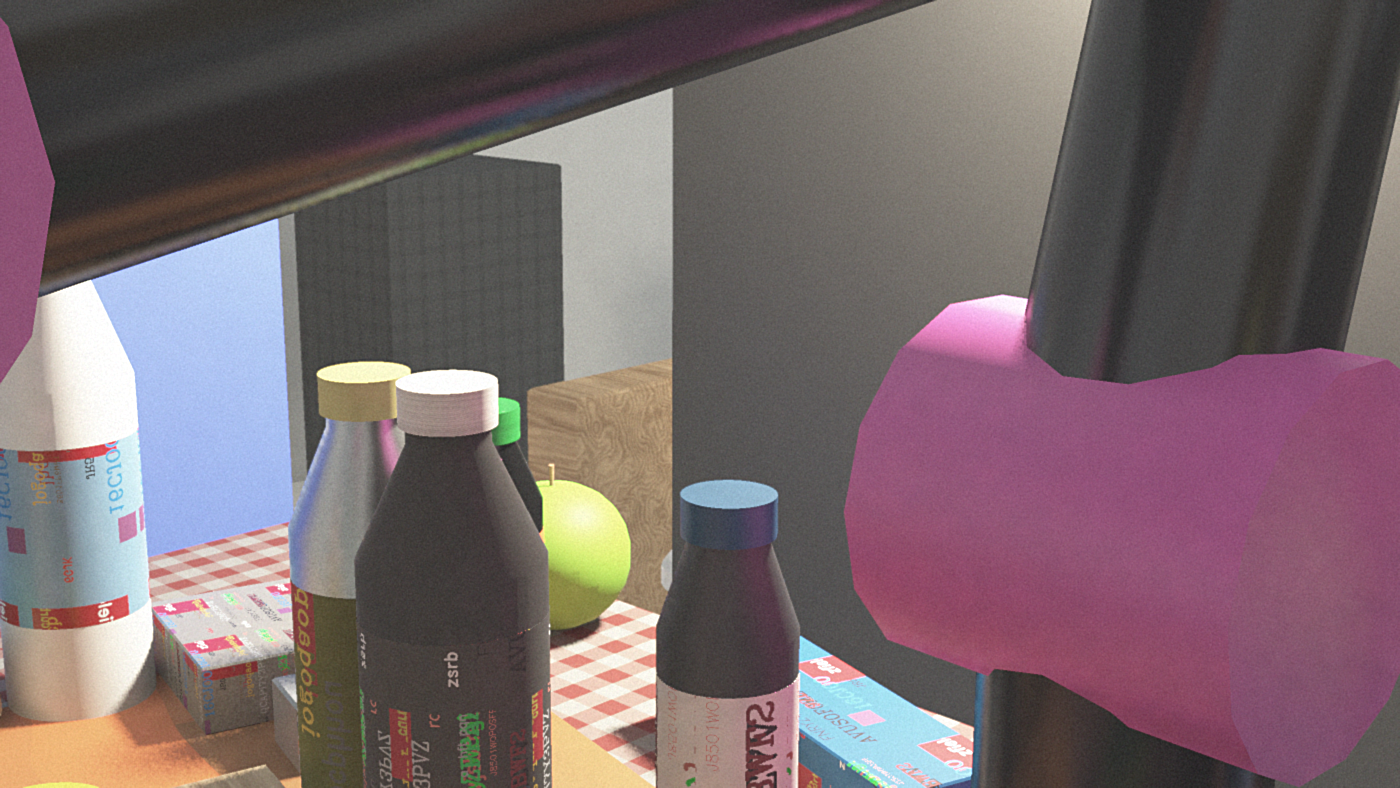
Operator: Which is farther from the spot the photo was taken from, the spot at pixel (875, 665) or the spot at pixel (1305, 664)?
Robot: The spot at pixel (875, 665)
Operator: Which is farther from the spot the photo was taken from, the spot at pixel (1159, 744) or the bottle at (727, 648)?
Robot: The bottle at (727, 648)
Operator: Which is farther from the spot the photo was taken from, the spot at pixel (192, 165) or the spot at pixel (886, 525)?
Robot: The spot at pixel (886, 525)
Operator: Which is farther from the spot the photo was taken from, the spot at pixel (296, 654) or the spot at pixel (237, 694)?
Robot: The spot at pixel (237, 694)
